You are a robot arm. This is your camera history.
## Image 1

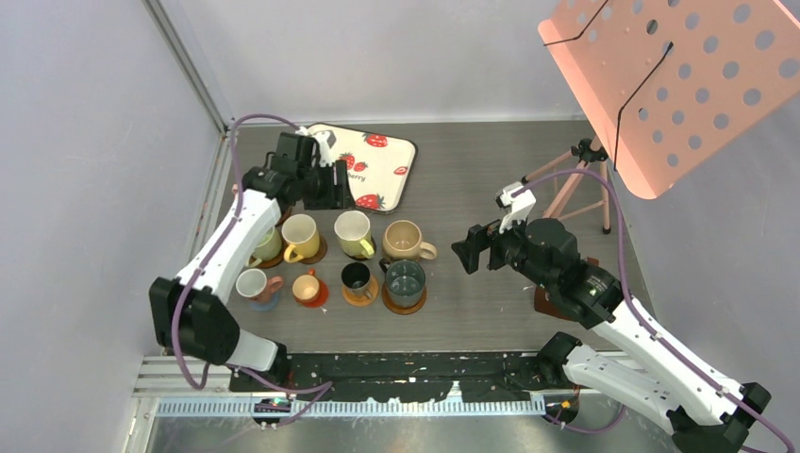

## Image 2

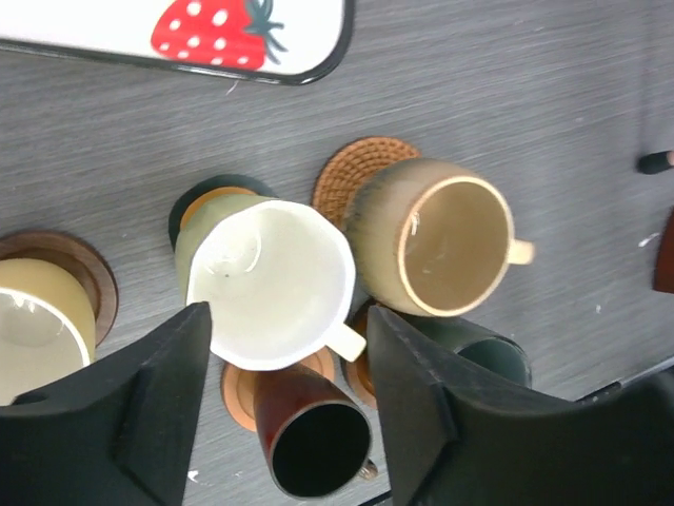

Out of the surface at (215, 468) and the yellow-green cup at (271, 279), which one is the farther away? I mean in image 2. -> The surface at (215, 468)
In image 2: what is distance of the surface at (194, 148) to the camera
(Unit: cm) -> 29.4 cm
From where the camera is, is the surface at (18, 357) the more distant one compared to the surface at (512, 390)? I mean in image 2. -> Yes
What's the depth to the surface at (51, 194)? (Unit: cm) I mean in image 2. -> 26.4 cm
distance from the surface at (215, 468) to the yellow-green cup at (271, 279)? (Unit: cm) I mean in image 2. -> 18.4 cm
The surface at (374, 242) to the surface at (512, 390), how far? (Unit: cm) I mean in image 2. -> 19.7 cm
